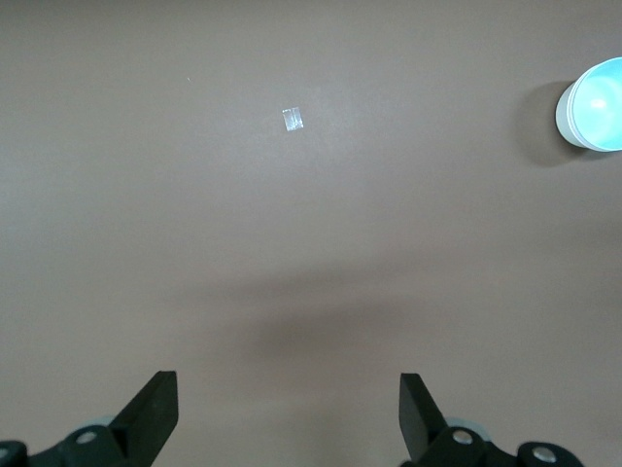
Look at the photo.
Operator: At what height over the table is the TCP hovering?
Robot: The tips are 413 millimeters up.
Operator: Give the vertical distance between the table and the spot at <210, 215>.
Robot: It's 0 millimeters up.
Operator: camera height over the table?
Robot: It's 568 millimeters up.
